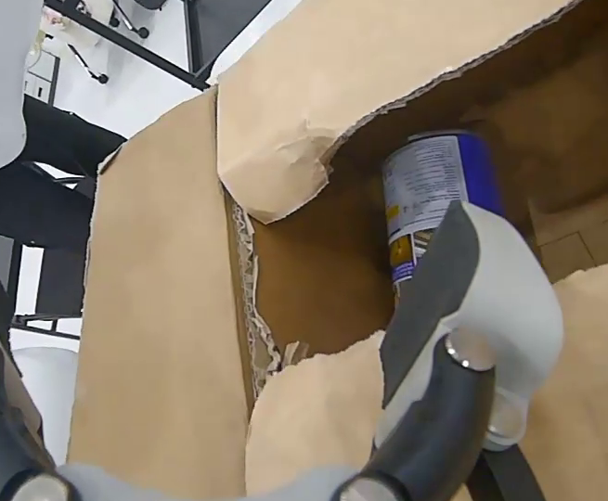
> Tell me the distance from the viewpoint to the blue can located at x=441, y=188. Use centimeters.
Roughly 26.4 cm
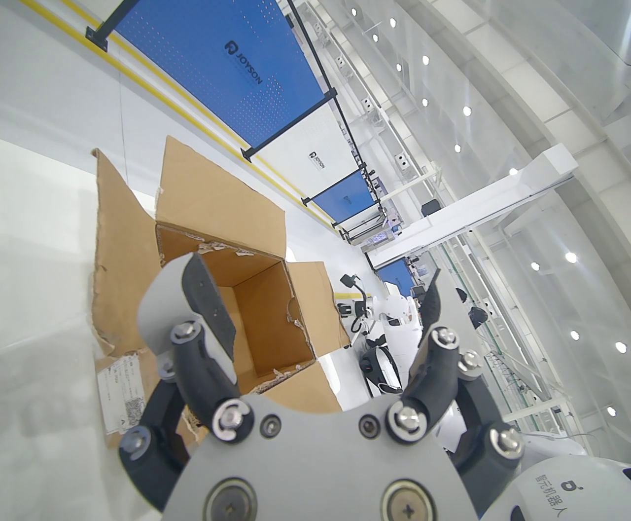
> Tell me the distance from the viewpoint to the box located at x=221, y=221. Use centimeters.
Roughly 38.0 cm
